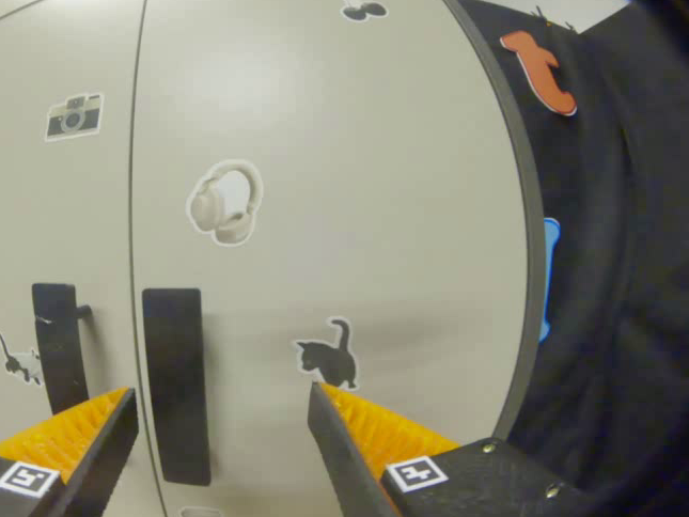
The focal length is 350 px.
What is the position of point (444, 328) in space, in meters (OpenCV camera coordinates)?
(0.065, 0.048, 0.206)

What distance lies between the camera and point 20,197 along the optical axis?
0.15m

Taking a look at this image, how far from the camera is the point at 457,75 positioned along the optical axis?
210mm

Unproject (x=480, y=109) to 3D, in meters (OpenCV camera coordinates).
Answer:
(0.106, -0.113, 0.211)

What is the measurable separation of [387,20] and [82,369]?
1.108 ft

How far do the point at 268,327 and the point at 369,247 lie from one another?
7.6 centimetres

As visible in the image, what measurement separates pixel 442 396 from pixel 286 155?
7.83 inches

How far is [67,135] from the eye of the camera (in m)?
0.16

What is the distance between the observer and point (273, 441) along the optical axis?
191 millimetres

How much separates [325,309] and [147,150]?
0.501 feet

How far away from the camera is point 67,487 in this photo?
4.9 centimetres

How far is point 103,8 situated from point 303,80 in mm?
204

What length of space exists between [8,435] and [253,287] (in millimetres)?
272

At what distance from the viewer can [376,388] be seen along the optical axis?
0.654 ft

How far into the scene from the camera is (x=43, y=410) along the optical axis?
157 mm

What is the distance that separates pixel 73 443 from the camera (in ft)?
0.23

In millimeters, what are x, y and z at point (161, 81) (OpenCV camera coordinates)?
(-110, -135, 174)

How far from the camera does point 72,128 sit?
161 mm
